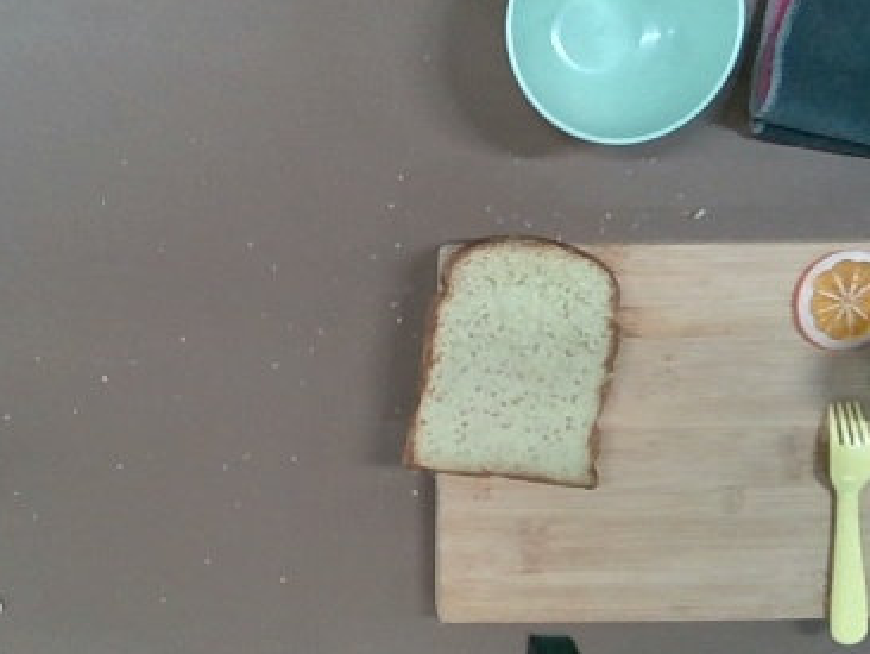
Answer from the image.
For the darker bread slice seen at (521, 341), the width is 4 inches.
